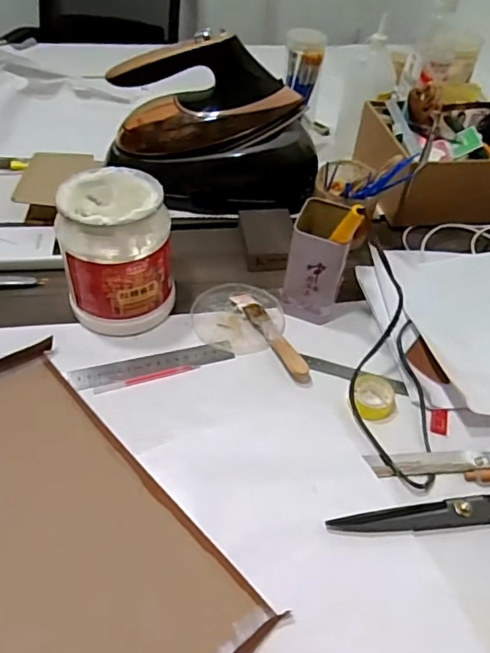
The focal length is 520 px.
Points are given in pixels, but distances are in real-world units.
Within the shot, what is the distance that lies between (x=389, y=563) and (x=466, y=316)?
0.980 ft

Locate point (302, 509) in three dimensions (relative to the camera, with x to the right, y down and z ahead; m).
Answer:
(0.049, 0.155, 0.442)

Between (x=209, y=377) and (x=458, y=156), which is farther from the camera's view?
(x=458, y=156)

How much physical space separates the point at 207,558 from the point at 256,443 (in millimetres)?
115

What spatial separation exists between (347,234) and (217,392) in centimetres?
20.0

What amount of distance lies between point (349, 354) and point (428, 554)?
21.6 centimetres

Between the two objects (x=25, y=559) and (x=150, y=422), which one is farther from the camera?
(x=150, y=422)

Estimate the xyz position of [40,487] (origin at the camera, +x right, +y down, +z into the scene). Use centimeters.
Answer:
(-16.4, 12.9, 42.1)

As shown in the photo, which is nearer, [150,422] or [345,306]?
[150,422]

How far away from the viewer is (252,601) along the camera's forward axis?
38.5 centimetres

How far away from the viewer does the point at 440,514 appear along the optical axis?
1.440ft

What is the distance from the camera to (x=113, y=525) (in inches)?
16.27

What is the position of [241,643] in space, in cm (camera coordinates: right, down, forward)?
(-0.2, 21.9, 36.1)

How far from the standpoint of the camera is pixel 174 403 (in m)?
0.513

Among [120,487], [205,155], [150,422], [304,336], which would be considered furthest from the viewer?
[205,155]

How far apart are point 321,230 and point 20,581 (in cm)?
43.3

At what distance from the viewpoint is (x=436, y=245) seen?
28.37 inches

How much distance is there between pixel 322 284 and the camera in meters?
0.564

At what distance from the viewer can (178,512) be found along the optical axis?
433 mm

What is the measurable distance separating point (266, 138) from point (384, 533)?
0.511m

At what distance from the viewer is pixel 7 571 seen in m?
0.366

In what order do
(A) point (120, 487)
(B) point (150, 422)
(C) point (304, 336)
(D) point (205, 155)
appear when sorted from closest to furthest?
(A) point (120, 487), (B) point (150, 422), (C) point (304, 336), (D) point (205, 155)

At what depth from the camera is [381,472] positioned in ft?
1.538
